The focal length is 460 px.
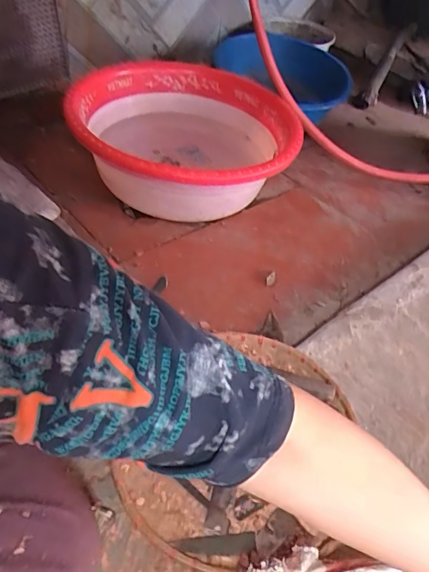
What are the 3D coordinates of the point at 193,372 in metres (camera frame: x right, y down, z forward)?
(-0.011, 0.046, 0.242)

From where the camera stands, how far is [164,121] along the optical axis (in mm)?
1083

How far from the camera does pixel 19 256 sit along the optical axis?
7.39 inches

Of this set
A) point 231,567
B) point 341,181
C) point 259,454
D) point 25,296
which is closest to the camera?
point 25,296

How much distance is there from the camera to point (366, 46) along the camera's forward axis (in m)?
1.804

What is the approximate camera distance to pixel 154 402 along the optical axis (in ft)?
0.734

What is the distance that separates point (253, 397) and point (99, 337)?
9.9 cm

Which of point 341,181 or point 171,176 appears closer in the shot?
point 171,176

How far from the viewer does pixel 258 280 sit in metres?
0.847

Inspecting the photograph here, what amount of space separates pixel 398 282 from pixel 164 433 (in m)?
0.691

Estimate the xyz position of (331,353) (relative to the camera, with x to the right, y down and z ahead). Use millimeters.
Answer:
(177, 102, 691)

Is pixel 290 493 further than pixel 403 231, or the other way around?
pixel 403 231

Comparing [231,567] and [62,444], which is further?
[231,567]

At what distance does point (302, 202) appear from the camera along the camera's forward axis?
1.072 meters

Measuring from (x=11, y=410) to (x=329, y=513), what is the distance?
7.93 inches

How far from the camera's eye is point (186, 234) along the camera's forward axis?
0.919 metres

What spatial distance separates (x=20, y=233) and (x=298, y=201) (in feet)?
3.054

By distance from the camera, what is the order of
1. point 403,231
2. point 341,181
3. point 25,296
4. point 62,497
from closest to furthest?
point 25,296 → point 62,497 → point 403,231 → point 341,181

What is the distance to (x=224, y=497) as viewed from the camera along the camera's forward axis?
0.508m

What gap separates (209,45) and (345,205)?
103.4cm

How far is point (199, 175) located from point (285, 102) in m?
0.475

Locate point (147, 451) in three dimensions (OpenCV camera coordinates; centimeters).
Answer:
(-3.4, 8.5, 23.3)

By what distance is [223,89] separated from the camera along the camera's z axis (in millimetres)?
1164
